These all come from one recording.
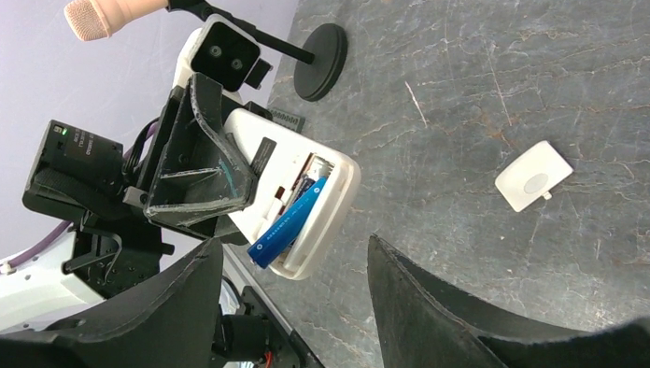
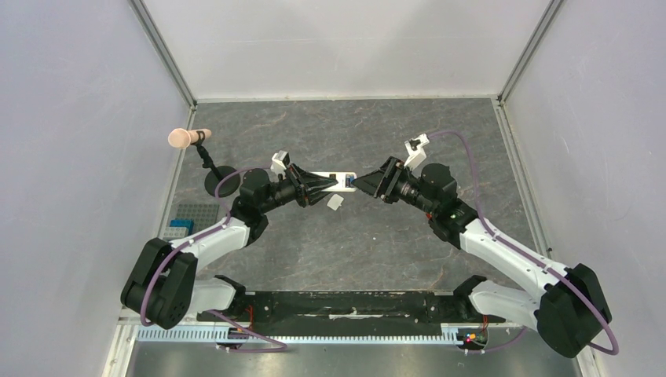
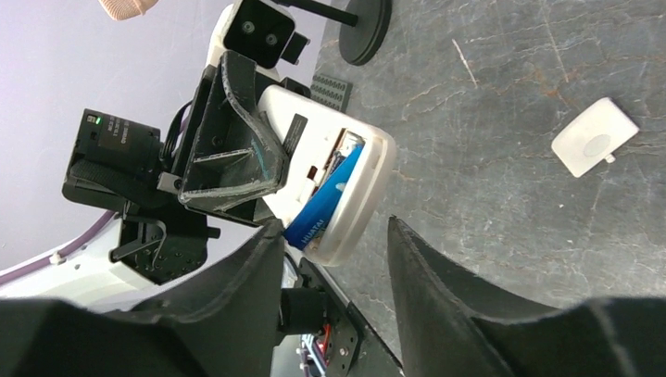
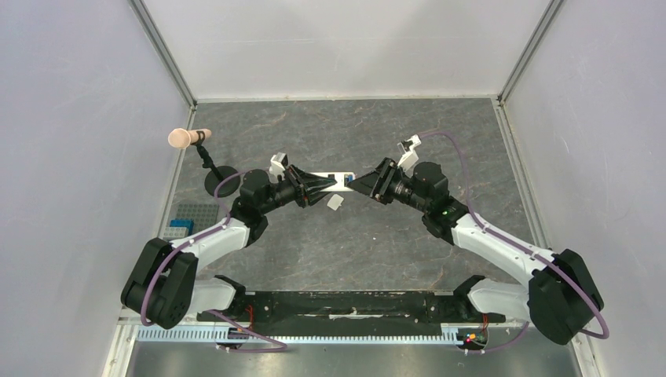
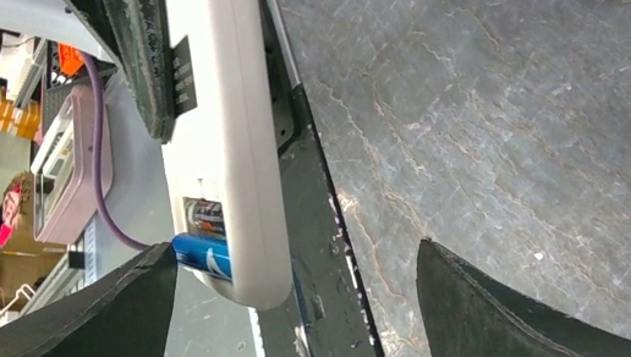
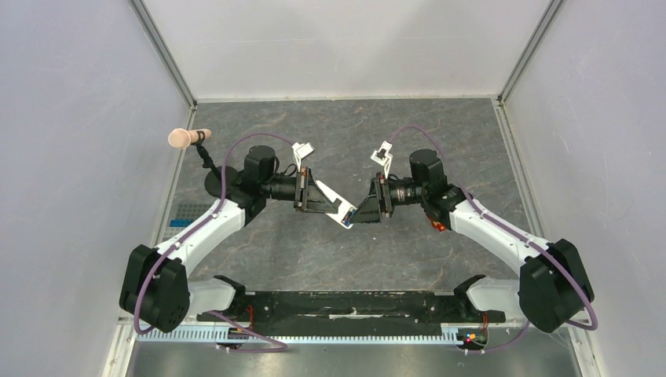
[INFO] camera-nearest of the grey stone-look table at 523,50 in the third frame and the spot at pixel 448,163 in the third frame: The grey stone-look table at 523,50 in the third frame.
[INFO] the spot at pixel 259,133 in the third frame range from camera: 0.201 m.
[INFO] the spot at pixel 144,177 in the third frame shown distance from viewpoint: 0.305 m.
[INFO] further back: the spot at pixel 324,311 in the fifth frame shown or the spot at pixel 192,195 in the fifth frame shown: The spot at pixel 324,311 in the fifth frame shown.
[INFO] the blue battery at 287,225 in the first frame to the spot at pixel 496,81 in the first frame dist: 0.282 m.
